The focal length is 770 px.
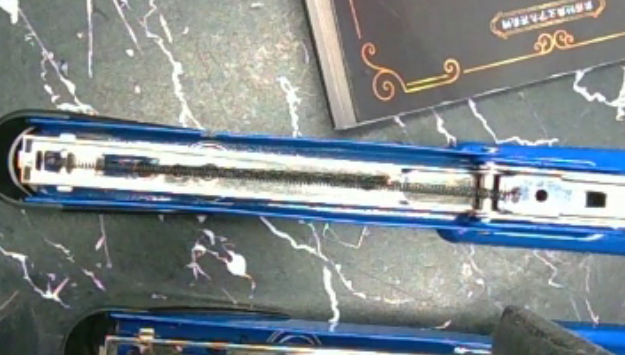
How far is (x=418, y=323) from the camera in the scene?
9.87 inches

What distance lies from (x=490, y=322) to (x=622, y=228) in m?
0.05

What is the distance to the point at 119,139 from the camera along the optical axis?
0.21 metres

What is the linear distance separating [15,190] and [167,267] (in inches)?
2.02

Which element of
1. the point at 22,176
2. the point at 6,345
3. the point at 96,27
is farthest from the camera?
the point at 96,27

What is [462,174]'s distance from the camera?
0.746 feet

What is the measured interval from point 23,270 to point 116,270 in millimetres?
28

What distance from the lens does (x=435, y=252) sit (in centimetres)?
25.2

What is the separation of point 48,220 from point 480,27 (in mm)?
144

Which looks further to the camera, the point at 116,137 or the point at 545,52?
the point at 545,52

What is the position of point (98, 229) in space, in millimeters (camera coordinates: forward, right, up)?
(233, -66, -16)

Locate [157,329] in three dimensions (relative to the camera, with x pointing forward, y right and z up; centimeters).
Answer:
(22.7, -4.7, -4.6)

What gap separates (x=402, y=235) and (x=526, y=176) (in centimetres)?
4.4

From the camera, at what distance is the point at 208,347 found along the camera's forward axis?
0.22 meters

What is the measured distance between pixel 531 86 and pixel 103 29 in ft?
0.45

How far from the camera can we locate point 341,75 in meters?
0.22

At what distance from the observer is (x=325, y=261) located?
0.25 metres

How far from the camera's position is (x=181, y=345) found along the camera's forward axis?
22.2 centimetres

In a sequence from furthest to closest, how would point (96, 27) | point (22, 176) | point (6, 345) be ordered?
point (96, 27), point (22, 176), point (6, 345)

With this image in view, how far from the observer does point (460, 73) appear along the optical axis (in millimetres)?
238

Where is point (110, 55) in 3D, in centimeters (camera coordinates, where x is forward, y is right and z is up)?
(23.4, -6.2, 3.7)

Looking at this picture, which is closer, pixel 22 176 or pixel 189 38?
pixel 22 176
